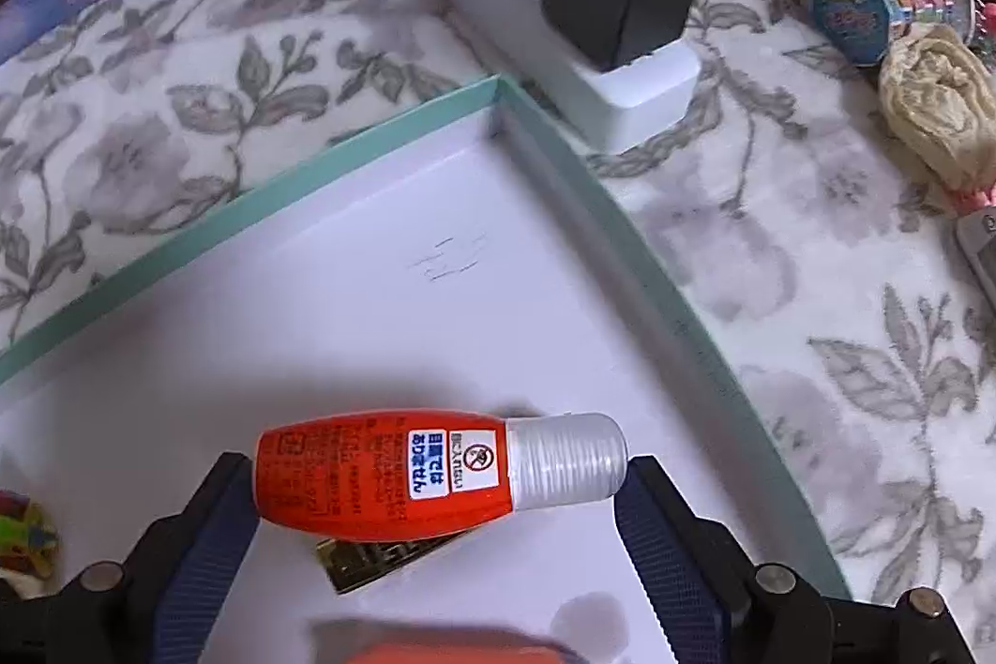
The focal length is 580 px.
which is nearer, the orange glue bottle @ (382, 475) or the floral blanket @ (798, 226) orange glue bottle
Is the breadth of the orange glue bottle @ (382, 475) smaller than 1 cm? no
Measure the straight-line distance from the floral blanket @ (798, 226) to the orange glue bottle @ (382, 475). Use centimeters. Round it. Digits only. 18
